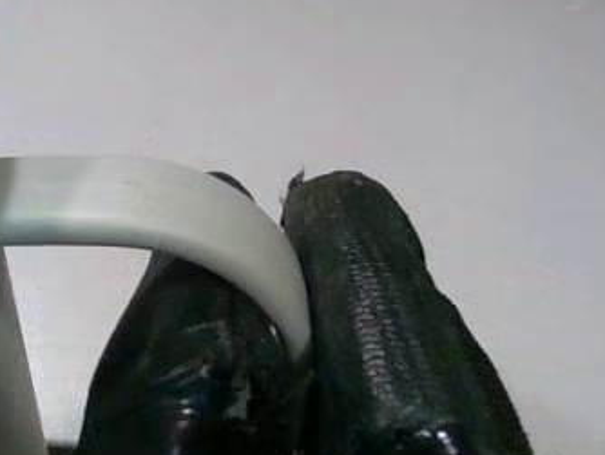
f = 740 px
The depth at the spot at pixel (261,314) is 66 millimeters.
Seen from the camera, the spot at pixel (261,254) lies at a depth of 68 millimeters.
The camera is separated from the spot at pixel (357,329) by 65 millimeters.
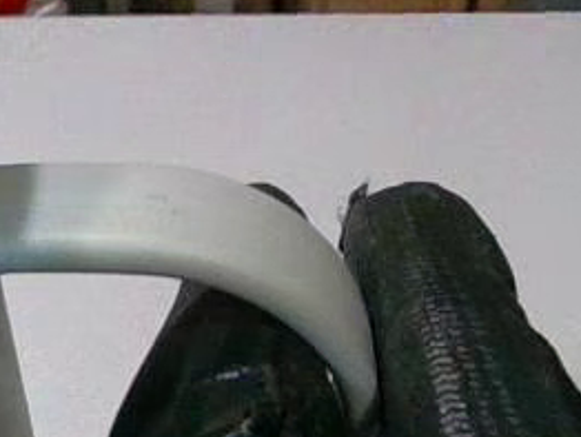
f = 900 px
The depth at the spot at pixel (482,293) is 70 millimeters.
Seen from the camera, the spot at pixel (196,302) lies at a depth of 70 millimeters.
The camera is separated from the spot at pixel (426,205) by 82 millimeters.
